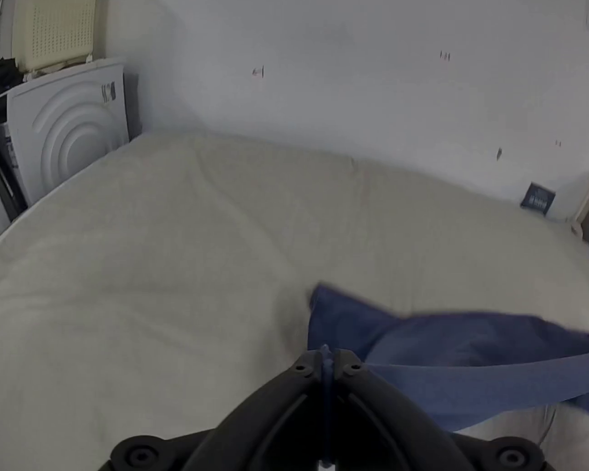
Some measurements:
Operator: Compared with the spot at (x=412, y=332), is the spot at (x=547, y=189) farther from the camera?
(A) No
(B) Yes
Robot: B
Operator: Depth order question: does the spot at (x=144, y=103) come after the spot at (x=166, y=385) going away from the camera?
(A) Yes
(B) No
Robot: A
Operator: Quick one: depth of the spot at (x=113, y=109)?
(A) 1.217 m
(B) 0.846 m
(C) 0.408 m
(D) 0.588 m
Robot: B
